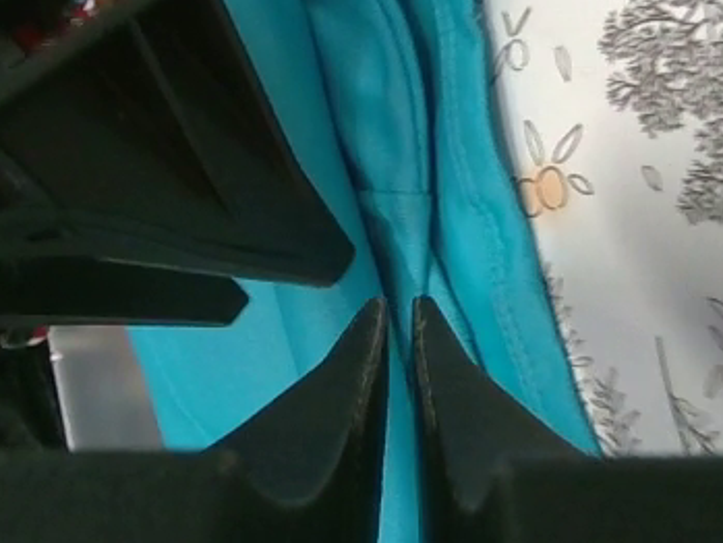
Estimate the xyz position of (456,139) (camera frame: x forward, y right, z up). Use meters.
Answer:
(0.193, 0.023, 0.032)

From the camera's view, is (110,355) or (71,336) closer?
(110,355)

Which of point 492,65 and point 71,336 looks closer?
point 492,65

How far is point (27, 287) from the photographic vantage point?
199 mm

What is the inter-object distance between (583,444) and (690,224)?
0.195 feet

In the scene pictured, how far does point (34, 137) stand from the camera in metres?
0.151

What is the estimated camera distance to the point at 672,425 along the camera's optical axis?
16.1 cm

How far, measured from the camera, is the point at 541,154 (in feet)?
0.588

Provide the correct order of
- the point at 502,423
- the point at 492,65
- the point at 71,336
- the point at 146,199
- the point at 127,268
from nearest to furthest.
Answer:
the point at 502,423
the point at 146,199
the point at 492,65
the point at 127,268
the point at 71,336

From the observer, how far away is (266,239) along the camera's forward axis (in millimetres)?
185

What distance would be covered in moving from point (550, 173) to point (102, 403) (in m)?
0.562

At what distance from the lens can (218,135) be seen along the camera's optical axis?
0.183 metres

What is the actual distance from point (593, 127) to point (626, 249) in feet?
0.086

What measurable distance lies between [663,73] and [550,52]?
31 millimetres

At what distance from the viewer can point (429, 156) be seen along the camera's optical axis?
0.206 meters

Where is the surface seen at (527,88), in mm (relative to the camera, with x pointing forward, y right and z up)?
(179, 37, 41)

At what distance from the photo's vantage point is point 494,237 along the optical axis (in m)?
0.192

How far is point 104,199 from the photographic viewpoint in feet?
0.523

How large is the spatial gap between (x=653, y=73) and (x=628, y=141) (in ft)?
0.048

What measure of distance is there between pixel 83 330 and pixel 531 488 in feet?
2.315

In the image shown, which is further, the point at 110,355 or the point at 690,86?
the point at 110,355

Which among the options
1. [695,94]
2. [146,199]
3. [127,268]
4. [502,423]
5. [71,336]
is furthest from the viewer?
[71,336]

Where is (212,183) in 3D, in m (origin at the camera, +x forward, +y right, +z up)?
(0.177, -0.032, 0.019)
